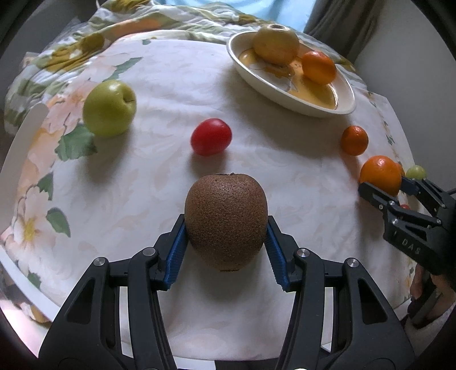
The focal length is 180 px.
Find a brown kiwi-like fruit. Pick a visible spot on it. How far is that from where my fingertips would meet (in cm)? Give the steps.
Where the fingertips would meet: at (226, 220), depth ≈ 13.1 cm
Brown kiwi-like fruit: at (225, 207), depth ≈ 9.3 cm
Ahead = object depth − fingertip depth = 9.3 − 13.1 = -3.8 cm
Right of the fingertips ≈ -0.1 cm
Down from the fingertips ≈ -1.7 cm
Distance = √(ahead² + right² + down²) = √((-3.8)² + (-0.1)² + (-1.7)²) = 4.2 cm
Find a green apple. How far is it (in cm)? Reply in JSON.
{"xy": [110, 106], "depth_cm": 11.1}
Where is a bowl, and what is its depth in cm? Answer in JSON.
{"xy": [255, 77], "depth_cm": 15.7}
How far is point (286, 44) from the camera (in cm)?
18.2
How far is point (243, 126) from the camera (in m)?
0.17
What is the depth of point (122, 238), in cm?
11.4
